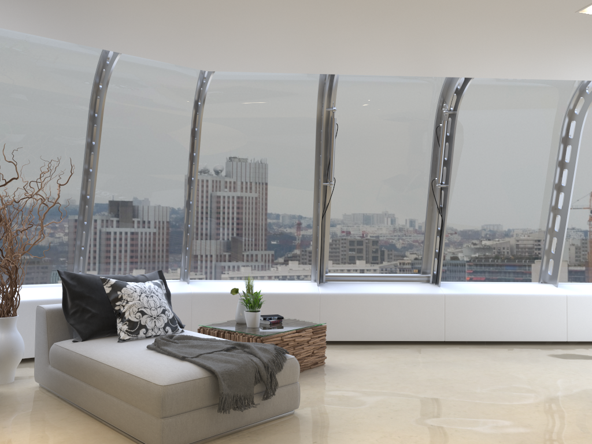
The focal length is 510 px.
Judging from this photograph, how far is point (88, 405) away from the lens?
3618mm

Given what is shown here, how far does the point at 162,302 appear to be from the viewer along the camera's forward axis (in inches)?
173

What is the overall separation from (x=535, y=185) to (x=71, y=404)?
5762 millimetres

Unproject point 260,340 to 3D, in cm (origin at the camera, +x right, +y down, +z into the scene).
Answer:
(-31, 105, 454)

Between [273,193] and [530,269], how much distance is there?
3.57 meters

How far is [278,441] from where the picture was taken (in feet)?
10.6

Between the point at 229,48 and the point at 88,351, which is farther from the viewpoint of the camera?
the point at 229,48

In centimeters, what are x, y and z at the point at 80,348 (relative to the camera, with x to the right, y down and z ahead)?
(-164, 96, 389)

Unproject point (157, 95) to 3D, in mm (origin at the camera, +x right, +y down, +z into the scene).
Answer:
(-1567, -1429, 5801)

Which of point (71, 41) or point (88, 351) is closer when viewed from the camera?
point (88, 351)

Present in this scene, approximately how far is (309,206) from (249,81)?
1692 mm

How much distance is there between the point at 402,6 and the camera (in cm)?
356

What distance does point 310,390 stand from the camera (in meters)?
4.33

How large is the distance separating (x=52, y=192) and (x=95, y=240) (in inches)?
28.8

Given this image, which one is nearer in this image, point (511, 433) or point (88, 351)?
point (511, 433)

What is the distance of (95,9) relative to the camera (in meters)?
3.67

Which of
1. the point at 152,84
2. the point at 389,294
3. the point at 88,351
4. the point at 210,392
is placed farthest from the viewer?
the point at 389,294

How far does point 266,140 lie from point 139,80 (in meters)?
1.61

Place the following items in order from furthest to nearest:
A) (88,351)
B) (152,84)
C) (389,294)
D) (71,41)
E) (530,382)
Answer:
(389,294), (152,84), (530,382), (71,41), (88,351)

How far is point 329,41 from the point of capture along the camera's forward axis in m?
4.20

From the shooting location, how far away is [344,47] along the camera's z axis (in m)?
4.34

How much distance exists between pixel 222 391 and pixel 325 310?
10.4ft

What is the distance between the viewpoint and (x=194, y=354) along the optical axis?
351 centimetres
